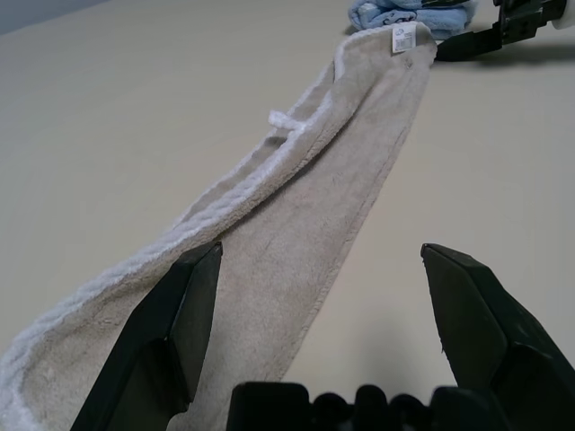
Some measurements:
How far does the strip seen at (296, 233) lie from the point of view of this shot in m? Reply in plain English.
Close to 0.230 m.

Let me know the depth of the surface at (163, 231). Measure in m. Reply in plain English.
0.249 m from the camera.

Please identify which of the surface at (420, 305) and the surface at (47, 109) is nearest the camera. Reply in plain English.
It's the surface at (420, 305).

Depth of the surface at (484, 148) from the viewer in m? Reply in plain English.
Around 0.275 m.

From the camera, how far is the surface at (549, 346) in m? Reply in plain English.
Somewhere near 0.070 m.

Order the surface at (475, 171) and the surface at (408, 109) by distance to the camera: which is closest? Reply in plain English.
Closer: the surface at (475, 171)

